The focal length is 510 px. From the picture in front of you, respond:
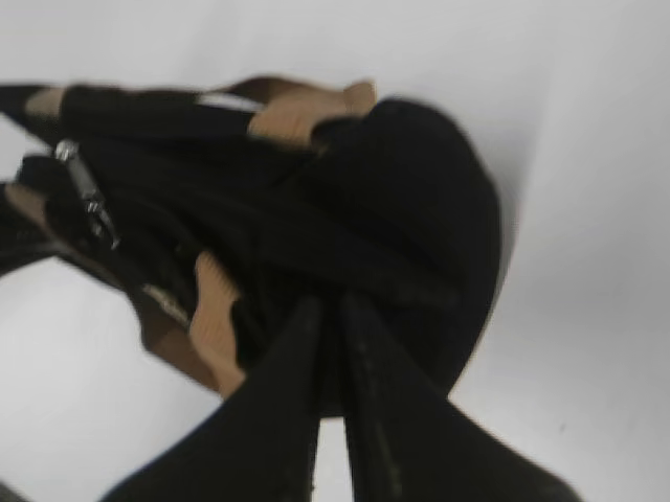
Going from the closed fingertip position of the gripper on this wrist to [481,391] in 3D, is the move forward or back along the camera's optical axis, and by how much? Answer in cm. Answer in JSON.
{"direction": "forward", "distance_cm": 18.4}

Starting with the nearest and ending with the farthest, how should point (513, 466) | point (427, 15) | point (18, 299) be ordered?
1. point (513, 466)
2. point (427, 15)
3. point (18, 299)

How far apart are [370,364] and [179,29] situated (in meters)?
0.426

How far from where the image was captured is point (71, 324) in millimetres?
441

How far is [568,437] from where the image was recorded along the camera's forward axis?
28.3cm

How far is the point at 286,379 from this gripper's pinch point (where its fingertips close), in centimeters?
3.8

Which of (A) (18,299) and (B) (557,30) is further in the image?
(A) (18,299)

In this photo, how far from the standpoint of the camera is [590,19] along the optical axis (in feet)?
1.047

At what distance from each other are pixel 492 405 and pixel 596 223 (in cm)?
12.1

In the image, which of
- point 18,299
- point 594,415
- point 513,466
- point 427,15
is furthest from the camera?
point 18,299

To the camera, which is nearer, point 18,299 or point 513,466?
point 513,466

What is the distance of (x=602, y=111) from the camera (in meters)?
0.307

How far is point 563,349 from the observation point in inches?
11.50

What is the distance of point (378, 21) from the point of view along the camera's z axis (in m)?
0.370

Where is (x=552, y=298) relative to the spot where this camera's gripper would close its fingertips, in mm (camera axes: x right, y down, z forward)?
(126, 13, 178)

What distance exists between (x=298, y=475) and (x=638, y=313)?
277 mm

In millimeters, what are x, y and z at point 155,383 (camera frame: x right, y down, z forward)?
(-140, 116, 397)

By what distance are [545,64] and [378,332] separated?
28.6 cm

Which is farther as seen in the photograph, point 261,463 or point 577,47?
point 577,47

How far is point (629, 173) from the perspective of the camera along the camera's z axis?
295 millimetres

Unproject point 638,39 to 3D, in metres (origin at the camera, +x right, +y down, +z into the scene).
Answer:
(0.178, -0.115, 0.307)

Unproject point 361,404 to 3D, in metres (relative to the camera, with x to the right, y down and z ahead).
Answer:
(0.004, 0.027, 0.081)

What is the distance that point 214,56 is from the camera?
422 millimetres

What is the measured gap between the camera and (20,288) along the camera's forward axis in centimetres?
47.4

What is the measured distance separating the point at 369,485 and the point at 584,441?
0.260m

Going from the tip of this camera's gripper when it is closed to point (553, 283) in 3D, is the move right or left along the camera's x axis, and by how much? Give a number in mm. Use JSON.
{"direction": "right", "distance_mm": 127}

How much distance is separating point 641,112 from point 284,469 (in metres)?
0.315
